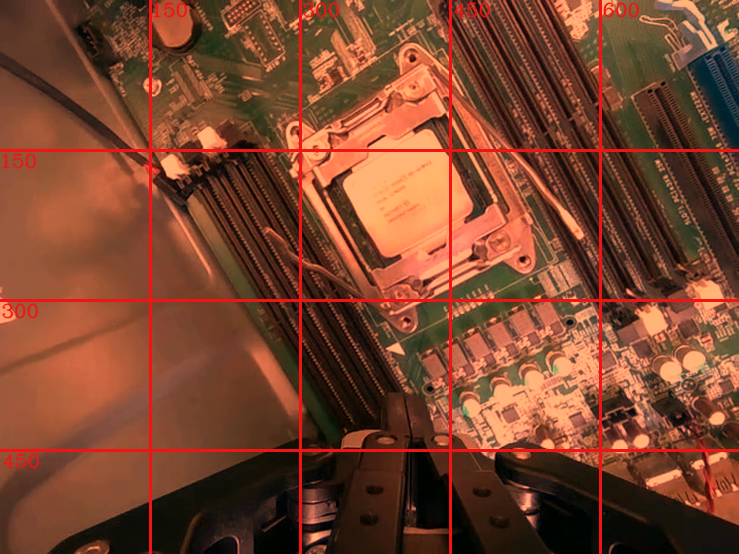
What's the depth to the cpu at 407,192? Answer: 0.183 metres
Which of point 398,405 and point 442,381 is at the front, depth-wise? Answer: Point 398,405
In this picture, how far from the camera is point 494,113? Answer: 0.176 metres
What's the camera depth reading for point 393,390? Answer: 0.206 metres
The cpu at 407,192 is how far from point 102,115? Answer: 0.135 metres
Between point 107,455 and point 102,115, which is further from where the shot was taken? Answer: Point 102,115
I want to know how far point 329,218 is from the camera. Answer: 0.197 metres
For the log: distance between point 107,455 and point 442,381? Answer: 0.132 metres
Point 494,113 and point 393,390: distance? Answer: 0.125 metres
